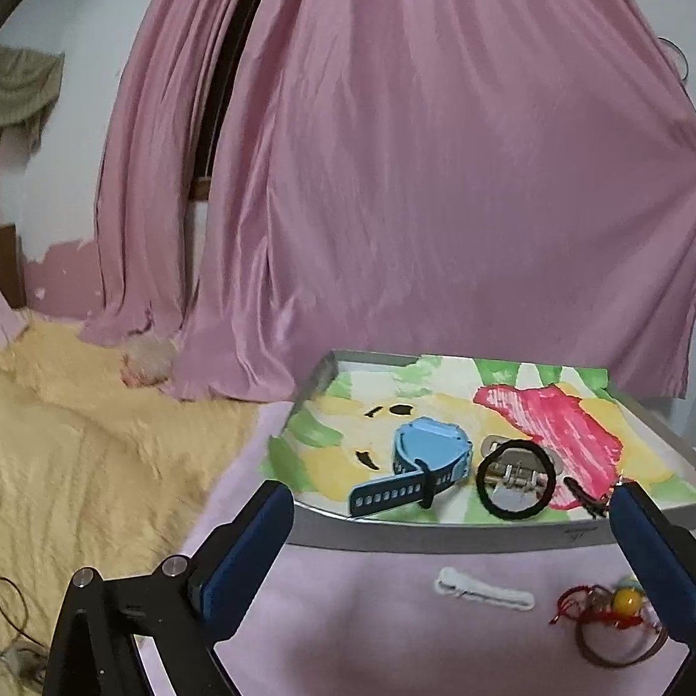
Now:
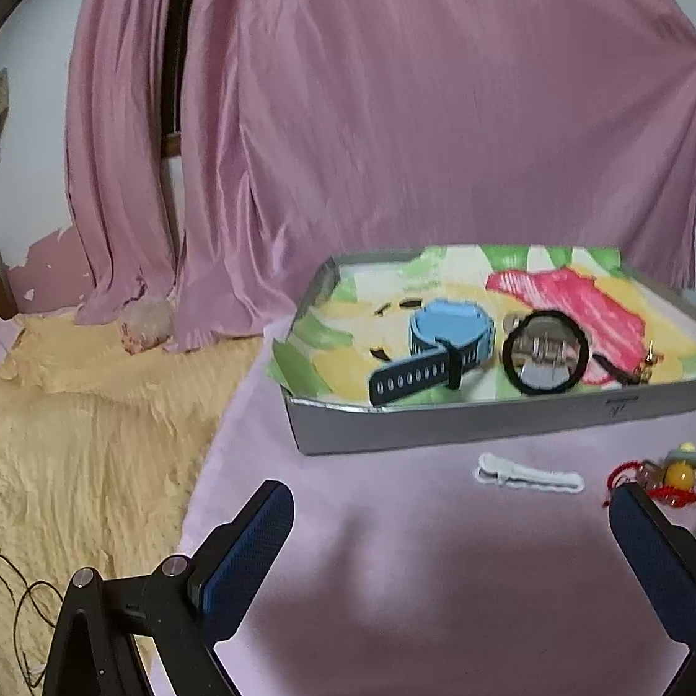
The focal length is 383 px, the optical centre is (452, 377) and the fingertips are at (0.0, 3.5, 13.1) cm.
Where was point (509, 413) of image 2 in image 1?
[473, 535]
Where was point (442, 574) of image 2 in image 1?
[399, 663]
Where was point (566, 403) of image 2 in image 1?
[527, 530]
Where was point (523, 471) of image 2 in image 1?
[479, 587]
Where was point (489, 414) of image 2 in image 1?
[455, 534]
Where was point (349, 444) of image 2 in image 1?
[326, 541]
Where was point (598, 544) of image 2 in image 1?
[542, 656]
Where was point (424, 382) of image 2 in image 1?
[400, 499]
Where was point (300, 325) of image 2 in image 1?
[295, 420]
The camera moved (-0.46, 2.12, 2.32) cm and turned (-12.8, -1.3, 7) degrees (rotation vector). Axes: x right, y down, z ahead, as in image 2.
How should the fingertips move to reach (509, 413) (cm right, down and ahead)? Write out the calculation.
In image 1: (473, 535)
Lens distortion: too large to triangulate
Depth by eye ≈ 19.3 cm
Right of the camera = (x - centre x) * depth / focal length = (509 - 452) * 19.3 / 383 = 2.9 cm
Down from the camera = (y - centre y) * depth / focal length = (413 - 377) * 19.3 / 383 = 1.8 cm
Offset = (right, down, depth) - fingertips = (2.9, 1.8, 19.3) - (0.0, 3.5, 13.1) = (2.9, -1.7, 6.2) cm
Between the fingers? no
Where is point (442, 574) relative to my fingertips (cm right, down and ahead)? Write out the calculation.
In image 1: (399, 663)
Lens distortion: too large to triangulate
Depth by eye ≈ 14.3 cm
Right of the camera ≈ -0.4 cm
Down from the camera ≈ 8.1 cm
Offset = (right, down, depth) - fingertips = (-0.4, 8.1, 14.3) - (0.0, 3.5, 13.1) = (-0.4, 4.6, 1.2) cm
Between the fingers? no
